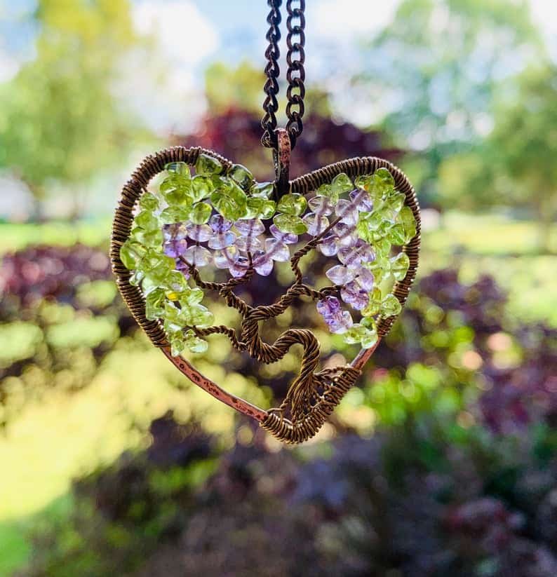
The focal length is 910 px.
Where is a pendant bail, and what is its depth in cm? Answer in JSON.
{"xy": [282, 163], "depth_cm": 13.7}
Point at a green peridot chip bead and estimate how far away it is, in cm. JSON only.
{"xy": [407, 223], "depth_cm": 14.2}
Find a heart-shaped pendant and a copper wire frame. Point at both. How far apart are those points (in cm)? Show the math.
Heart-shaped pendant: pixel (252, 243), depth ≈ 13.7 cm
Copper wire frame: pixel (310, 382), depth ≈ 14.6 cm
Offset in the image plane ≈ 2.4 cm
Depth offset = 14.6 − 13.7 = 0.9 cm
Total distance = √(offset in the image plane² + depth offset²) = √(2.4² + 0.9²) = 2.6 cm
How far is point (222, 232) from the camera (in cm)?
13.6
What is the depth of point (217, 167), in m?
0.134
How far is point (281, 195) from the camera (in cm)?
13.9
